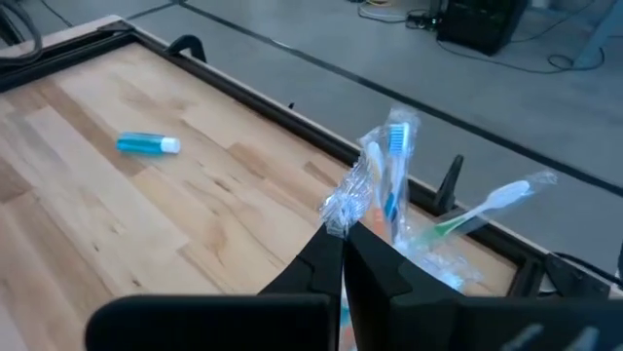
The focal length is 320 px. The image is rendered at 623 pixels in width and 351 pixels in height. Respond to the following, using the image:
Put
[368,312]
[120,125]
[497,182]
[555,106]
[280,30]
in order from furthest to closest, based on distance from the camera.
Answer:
[280,30]
[555,106]
[497,182]
[120,125]
[368,312]

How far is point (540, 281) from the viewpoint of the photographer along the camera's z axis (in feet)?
1.11

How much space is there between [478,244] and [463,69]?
2327 mm

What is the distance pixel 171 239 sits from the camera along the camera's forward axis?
0.39 m

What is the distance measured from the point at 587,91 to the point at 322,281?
2880mm

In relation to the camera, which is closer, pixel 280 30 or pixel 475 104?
pixel 475 104

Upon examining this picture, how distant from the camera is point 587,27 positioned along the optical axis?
2.70 m

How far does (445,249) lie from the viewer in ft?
1.26

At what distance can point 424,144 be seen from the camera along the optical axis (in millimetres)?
1780

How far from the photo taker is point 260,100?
553 mm

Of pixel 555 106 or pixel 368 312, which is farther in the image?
pixel 555 106

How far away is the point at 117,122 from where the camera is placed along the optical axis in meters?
0.54

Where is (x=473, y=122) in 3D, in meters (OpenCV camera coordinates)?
(0.988, -0.335, 1.921)

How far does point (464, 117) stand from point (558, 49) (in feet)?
4.43

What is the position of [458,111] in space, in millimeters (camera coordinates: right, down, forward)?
(928, -416, 1998)

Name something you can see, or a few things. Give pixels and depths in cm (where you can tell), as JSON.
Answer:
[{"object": "clear-wrapped toothbrush", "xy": [352, 187]}, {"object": "small blue tube", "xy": [148, 144], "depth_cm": 47.4}]

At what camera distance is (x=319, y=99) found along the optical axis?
6.804 ft

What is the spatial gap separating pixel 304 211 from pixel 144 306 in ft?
1.27
